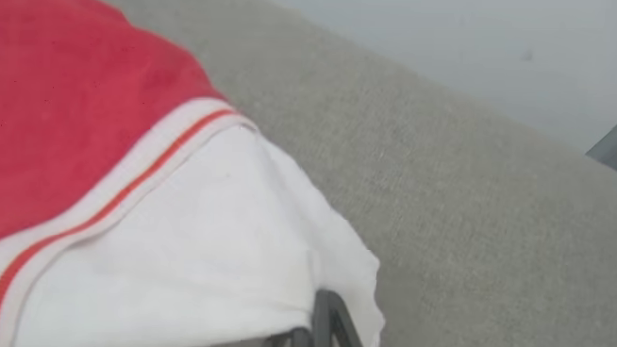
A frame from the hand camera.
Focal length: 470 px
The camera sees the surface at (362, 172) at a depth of 27.2 cm.
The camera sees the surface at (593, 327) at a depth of 25.2 cm.
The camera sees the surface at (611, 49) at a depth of 41.3 cm.
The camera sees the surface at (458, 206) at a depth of 27.6 cm.
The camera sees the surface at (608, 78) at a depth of 43.4 cm.
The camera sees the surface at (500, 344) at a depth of 23.0 cm.
